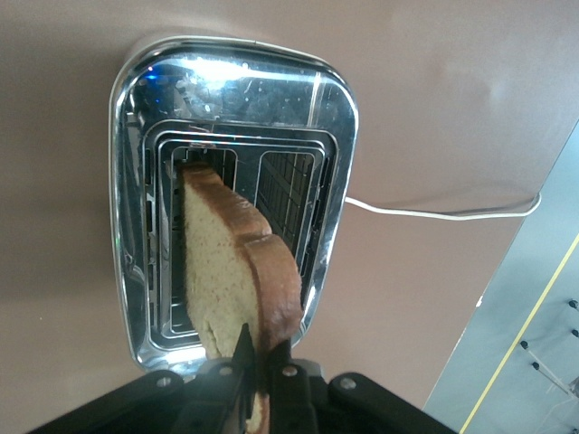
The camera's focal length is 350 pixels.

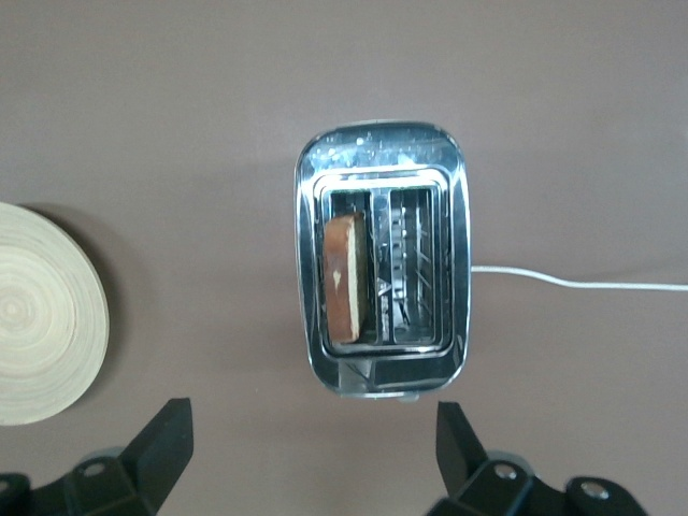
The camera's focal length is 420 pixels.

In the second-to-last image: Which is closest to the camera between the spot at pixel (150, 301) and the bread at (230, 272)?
The bread at (230, 272).
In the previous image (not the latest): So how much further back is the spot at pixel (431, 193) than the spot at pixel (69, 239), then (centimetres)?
Roughly 16.6 cm.
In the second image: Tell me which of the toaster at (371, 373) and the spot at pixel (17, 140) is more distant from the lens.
The spot at pixel (17, 140).
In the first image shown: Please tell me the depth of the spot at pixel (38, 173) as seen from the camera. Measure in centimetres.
Roughly 33.5 cm.
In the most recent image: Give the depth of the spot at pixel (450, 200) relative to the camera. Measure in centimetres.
Roughly 36.0 cm.
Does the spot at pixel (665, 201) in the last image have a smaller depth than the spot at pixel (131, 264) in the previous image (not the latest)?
No.
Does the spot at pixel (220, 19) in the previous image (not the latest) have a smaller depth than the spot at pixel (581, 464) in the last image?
Yes.
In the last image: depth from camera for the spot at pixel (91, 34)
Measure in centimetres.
Roughly 52.2 cm.
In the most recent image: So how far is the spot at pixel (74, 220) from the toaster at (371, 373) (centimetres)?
Roughly 45.6 cm.
